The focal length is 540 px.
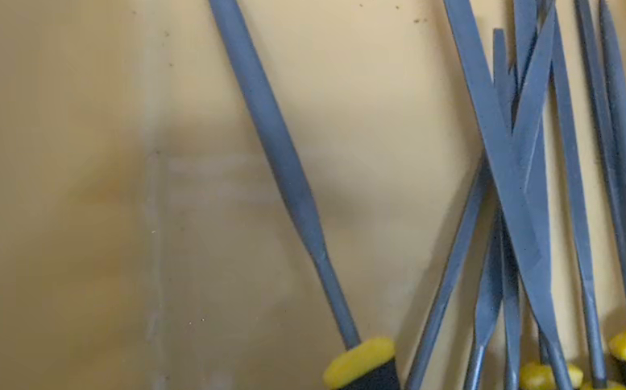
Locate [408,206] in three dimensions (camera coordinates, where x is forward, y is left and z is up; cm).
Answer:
(14.9, -2.6, -0.3)

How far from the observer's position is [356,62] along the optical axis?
0.152 metres

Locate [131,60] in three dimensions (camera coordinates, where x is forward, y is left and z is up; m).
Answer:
(0.153, 0.043, 0.033)

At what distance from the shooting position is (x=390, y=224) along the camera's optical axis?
14.9cm

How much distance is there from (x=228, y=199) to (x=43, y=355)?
4.7cm

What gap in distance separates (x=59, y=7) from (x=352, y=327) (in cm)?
9.4

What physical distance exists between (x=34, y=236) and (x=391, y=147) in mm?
79

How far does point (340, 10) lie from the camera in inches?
6.03

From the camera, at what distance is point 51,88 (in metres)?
0.128

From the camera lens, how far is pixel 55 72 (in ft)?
0.424

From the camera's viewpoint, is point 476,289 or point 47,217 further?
point 476,289

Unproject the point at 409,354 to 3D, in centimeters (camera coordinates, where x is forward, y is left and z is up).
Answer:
(14.6, -2.6, -3.9)

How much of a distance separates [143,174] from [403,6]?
0.079 meters

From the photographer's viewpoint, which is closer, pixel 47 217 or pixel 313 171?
pixel 47 217

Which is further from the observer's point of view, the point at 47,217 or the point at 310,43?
the point at 310,43

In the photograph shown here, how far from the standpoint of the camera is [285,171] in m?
0.148

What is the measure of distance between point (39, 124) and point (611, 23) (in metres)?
0.146

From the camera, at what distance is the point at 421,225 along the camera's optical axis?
0.148 meters

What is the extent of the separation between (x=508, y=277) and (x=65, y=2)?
0.120m

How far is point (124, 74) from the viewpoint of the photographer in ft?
0.496

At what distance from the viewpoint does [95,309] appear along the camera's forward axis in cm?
13.9
